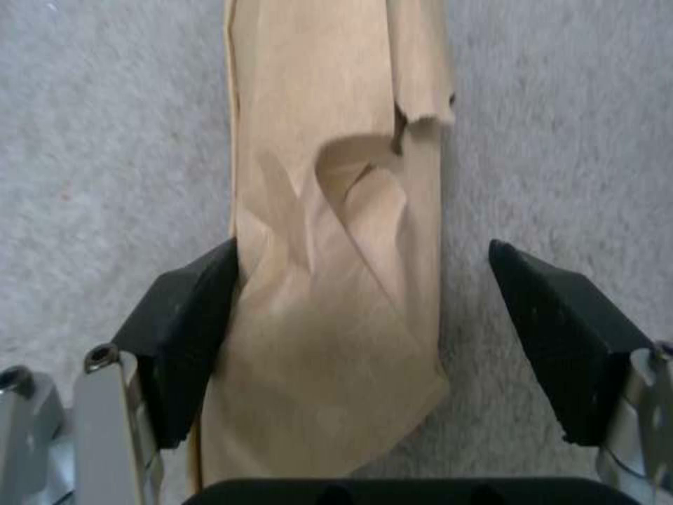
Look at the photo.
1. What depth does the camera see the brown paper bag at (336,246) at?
Around 0.100 m.
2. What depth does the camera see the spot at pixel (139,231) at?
Around 0.143 m.
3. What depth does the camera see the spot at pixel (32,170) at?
Around 0.147 m.
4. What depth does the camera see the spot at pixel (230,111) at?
Around 0.154 m.
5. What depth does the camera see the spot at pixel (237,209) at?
Around 0.121 m.
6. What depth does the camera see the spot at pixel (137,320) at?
Around 0.088 m.
